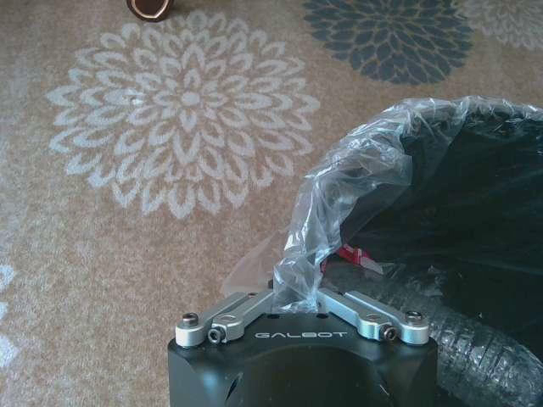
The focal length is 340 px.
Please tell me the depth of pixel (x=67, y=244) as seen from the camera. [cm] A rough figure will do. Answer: 46 centimetres
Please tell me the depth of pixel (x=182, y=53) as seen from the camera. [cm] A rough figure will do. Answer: 62 centimetres
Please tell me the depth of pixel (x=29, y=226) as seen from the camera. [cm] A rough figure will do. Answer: 46 centimetres
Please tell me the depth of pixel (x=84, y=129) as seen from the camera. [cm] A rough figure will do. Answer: 53 centimetres
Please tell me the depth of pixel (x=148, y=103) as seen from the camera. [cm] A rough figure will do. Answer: 57 centimetres
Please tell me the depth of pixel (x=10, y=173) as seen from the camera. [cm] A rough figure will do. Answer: 49 centimetres
